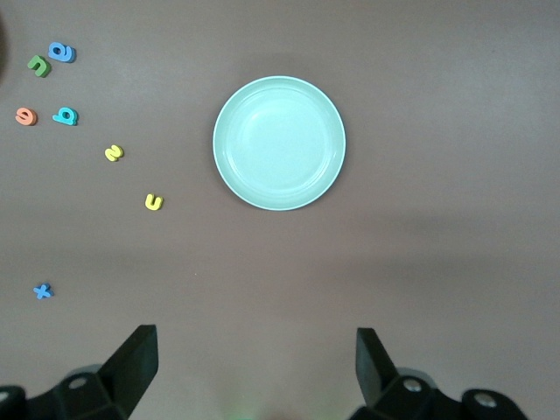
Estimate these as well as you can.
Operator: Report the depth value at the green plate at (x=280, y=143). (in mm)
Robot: 527 mm.
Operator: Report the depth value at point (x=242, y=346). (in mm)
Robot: 609 mm.
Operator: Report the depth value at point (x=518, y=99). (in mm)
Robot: 510 mm.
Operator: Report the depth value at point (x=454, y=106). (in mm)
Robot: 514 mm.
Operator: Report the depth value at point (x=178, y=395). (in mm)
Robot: 636 mm.
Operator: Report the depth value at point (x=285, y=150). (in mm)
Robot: 530 mm.
